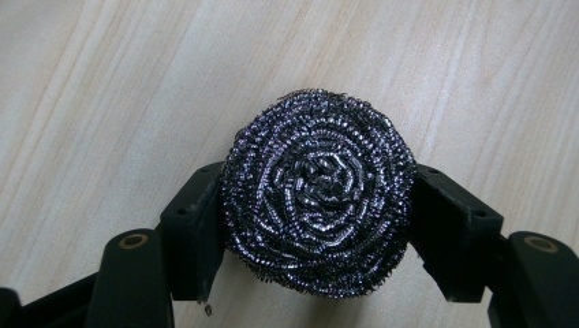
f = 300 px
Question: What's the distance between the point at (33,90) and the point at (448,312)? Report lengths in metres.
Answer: 0.181 metres

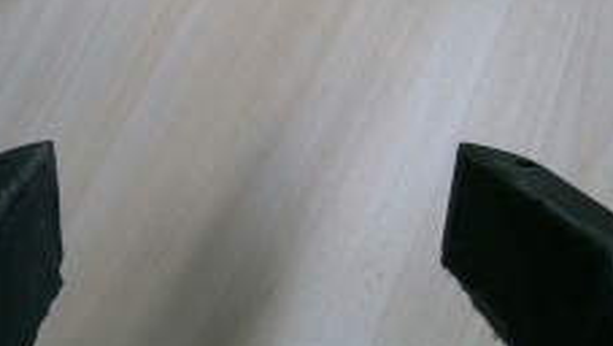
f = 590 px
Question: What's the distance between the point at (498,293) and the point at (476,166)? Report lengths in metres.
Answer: 0.019 metres

